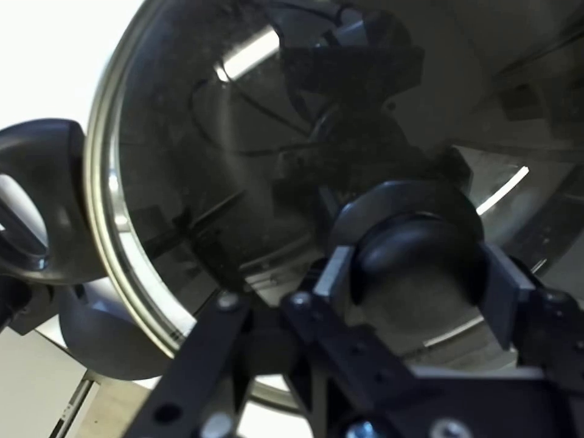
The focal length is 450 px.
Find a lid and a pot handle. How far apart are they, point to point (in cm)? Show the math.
Lid: pixel (550, 111), depth ≈ 19.8 cm
Pot handle: pixel (31, 152), depth ≈ 19.1 cm
Gap in the image plane ≈ 22.6 cm
Depth gap = 19.8 - 19.1 = 0.7 cm
Straight-line distance = √(gap in the image plane² + depth gap²) = √(22.6² + 0.7²) = 22.6 cm
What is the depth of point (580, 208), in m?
0.210
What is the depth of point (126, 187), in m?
0.191
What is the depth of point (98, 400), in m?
1.486
